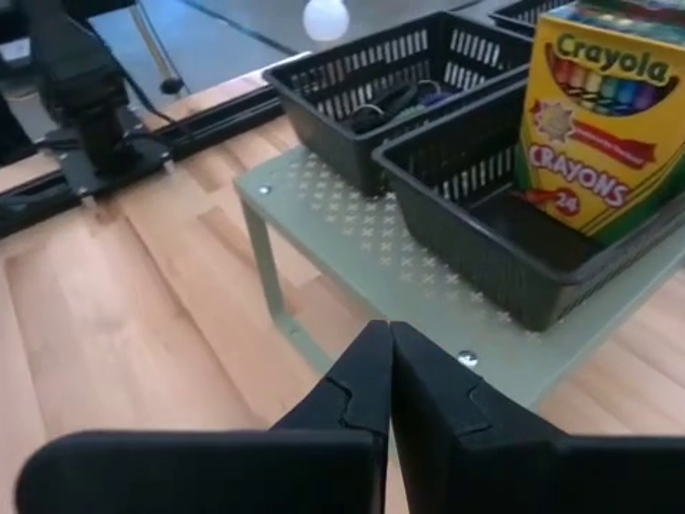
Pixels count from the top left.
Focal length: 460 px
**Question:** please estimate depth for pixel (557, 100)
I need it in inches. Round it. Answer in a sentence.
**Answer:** The depth of pixel (557, 100) is 8 in.

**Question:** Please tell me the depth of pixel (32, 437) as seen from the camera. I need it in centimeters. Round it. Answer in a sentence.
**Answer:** Pixel (32, 437) appears at a camera distance of 36 cm.

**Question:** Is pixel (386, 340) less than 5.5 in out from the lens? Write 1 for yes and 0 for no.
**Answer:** 1

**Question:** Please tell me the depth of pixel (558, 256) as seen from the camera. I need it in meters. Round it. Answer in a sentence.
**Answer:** The depth of pixel (558, 256) is 0.23 m.

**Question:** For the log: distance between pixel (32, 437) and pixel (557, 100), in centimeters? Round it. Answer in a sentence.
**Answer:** Pixel (32, 437) and pixel (557, 100) sit about 43 cm from each other.

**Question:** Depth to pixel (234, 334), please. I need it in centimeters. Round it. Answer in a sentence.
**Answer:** Looking through the camera, pixel (234, 334) is about 41 cm away.

